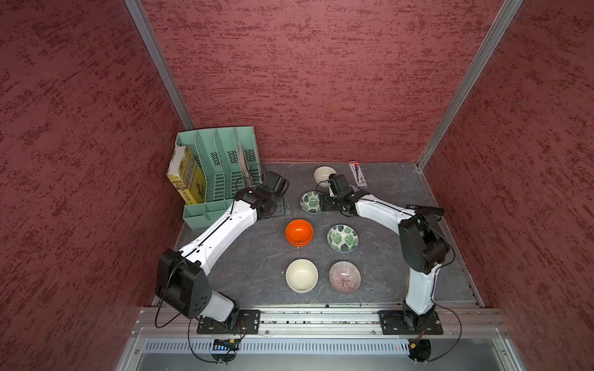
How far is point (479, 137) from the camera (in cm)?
86.5
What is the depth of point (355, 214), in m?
0.710
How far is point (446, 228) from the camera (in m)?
1.041
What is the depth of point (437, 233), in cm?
53.3
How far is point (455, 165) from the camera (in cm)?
100.1
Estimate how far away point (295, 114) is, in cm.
103.2
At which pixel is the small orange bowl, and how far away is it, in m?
(299, 232), 0.924 m
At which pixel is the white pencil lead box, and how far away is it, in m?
(355, 166), 1.206 m
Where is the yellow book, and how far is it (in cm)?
(184, 171), 86.9 cm
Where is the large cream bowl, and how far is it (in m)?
(302, 275), 0.839 m
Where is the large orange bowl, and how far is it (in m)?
(296, 237), 0.908 m
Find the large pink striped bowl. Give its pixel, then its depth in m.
(345, 276), 0.839 m
